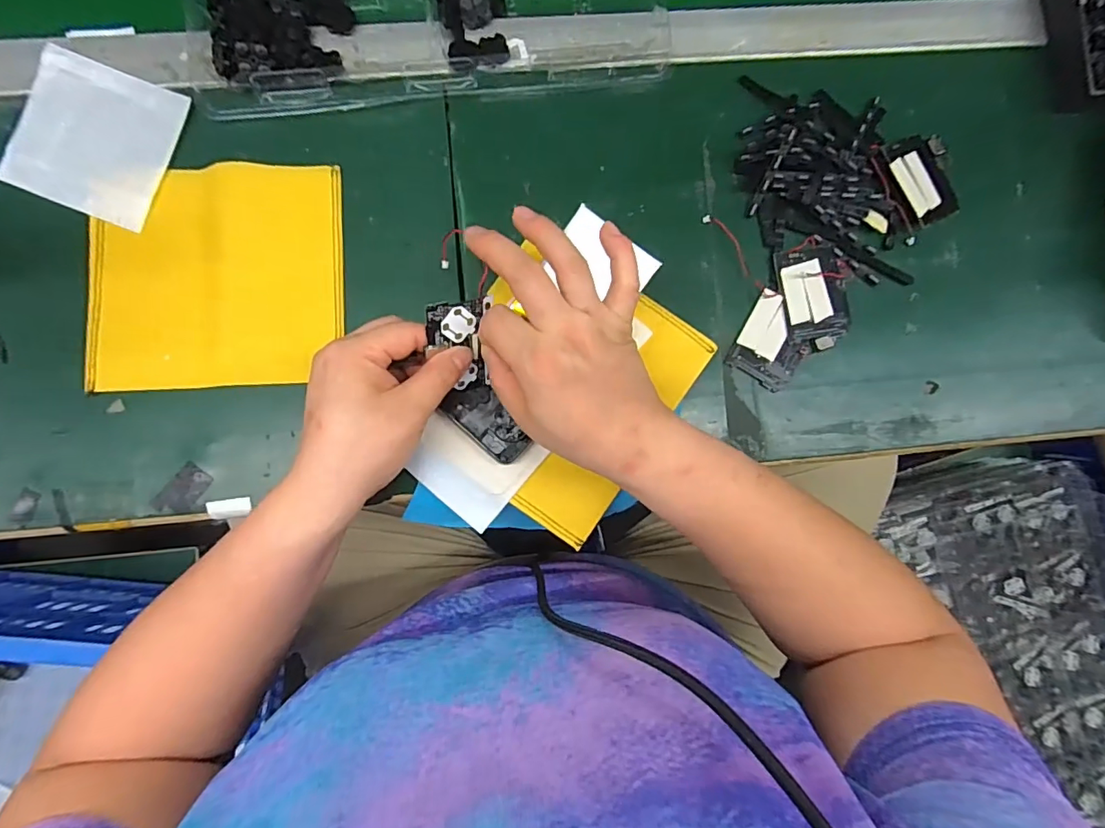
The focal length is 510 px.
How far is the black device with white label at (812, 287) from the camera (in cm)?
36.5
